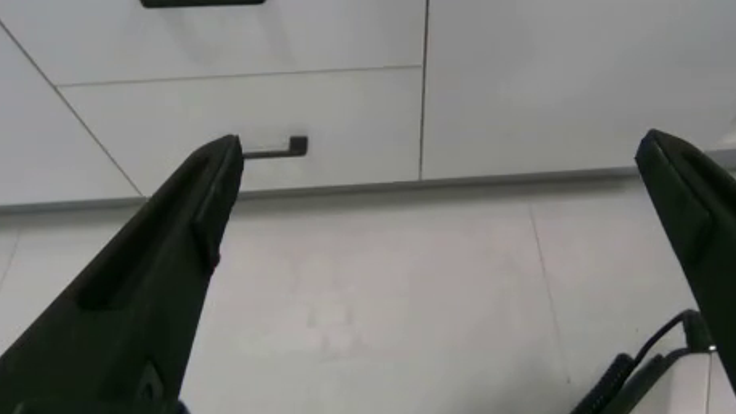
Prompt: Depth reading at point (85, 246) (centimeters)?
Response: roughly 81.6 centimetres

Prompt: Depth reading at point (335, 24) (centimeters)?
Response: roughly 48.3 centimetres

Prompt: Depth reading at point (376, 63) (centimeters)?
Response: roughly 52.5 centimetres

